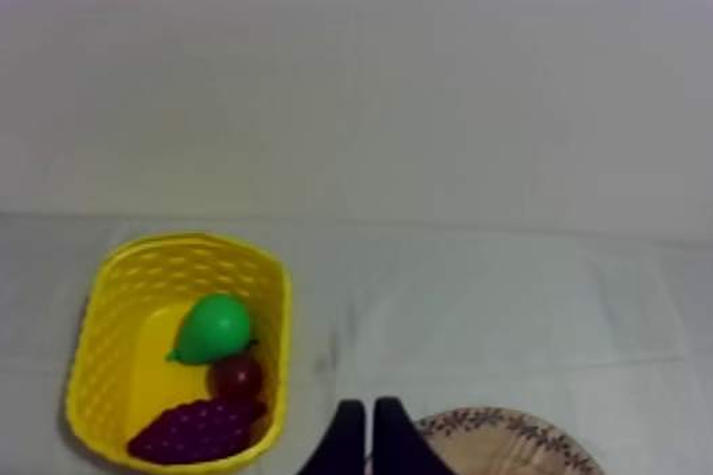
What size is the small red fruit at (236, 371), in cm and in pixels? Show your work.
Real size ≈ 4.4 cm
Endpoints: (236, 355), (236, 399)
Size in pixels = 399 - 355 = 44 px
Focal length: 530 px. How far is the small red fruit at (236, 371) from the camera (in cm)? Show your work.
Depth = focal length * real size / size in pixels = 530 * 4.4 / 44 = 53.0 cm
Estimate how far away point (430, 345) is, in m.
0.613
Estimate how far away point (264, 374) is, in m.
0.511
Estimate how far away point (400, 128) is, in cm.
58.8
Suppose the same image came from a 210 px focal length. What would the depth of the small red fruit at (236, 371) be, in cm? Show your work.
Depth = focal length * real size / size in pixels = 210 * 4.4 / 44 = 21.0 cm
